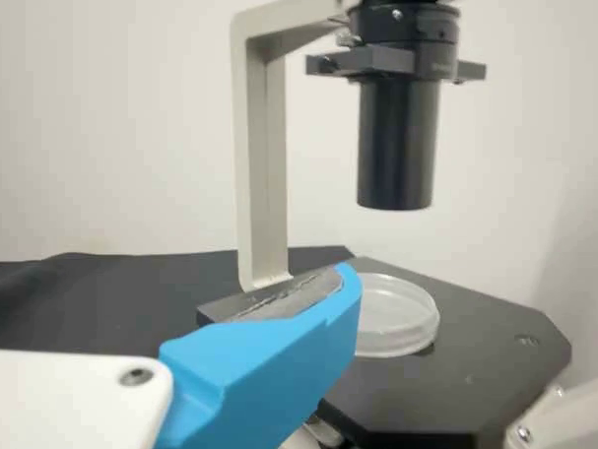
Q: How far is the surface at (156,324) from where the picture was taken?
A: 520 millimeters.
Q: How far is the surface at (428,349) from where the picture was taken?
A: 235 millimeters.
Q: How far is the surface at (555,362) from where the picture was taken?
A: 219 millimeters.
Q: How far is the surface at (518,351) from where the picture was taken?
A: 229 millimeters.
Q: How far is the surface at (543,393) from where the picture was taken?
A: 206 millimeters.
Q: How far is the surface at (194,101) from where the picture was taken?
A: 734 millimeters.
